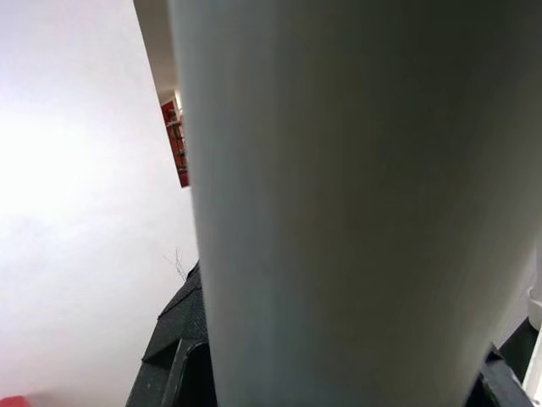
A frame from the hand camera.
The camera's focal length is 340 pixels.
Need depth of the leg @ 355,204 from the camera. Its depth is about 0.043 meters.
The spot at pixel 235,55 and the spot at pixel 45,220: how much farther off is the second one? 0.821 meters.
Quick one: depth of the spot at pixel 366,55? Somewhere near 0.040 meters.
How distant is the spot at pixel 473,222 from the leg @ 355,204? I get 0.016 meters.
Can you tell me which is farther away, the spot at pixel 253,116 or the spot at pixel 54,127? My answer is the spot at pixel 54,127.
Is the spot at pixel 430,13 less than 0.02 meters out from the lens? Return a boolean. false
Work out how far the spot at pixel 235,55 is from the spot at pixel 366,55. About 0.016 meters, straight-line.
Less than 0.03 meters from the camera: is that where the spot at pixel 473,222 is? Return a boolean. false
